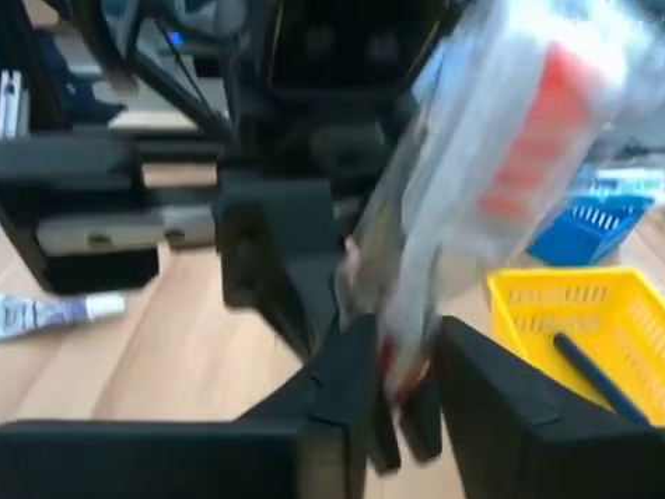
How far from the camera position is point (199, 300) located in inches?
14.77

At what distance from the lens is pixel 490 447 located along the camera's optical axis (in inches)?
2.74

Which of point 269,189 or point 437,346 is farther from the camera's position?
point 269,189

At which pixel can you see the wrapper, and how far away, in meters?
(489, 181), 0.080 meters

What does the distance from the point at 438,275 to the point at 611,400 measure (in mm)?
253

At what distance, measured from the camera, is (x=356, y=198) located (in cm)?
15.4

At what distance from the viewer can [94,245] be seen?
13.9 centimetres

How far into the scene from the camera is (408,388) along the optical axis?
0.353 feet

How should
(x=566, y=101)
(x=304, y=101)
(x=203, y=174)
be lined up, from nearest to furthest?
(x=566, y=101), (x=304, y=101), (x=203, y=174)

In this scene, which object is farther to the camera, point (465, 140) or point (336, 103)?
point (336, 103)

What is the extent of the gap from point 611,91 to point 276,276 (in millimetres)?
91

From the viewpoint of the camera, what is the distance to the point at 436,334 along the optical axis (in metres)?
0.101

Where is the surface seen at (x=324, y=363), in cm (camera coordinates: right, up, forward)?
(-0.1, -1.9, 7.7)

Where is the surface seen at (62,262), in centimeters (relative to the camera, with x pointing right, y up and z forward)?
(-8.0, -0.4, 14.1)

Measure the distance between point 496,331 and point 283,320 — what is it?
206 millimetres

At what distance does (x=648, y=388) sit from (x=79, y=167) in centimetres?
33.5

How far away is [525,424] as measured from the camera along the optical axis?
5.8 centimetres

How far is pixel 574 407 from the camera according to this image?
0.060 metres
